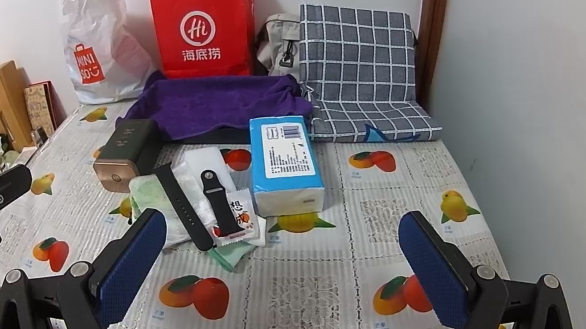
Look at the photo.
[request] A snug case is made for the blue tissue pack and another for the grey checked cushion seen at (357, 55). Which case should the gripper reach for to store the grey checked cushion seen at (357, 55), the smaller box or the bigger box? Answer in JSON.
[reply] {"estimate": "the bigger box"}
[request] Set down on a tray, which would leave less free space on it, the blue tissue pack or the grey checked cushion seen at (357, 55)? Answer in JSON.
[reply] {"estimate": "the grey checked cushion"}
[request] If the image centre were the origin and the x-axis pointed left, would the red paper bag seen at (204, 18)'s x value be negative or positive? Answer in JSON.
[reply] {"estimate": "positive"}
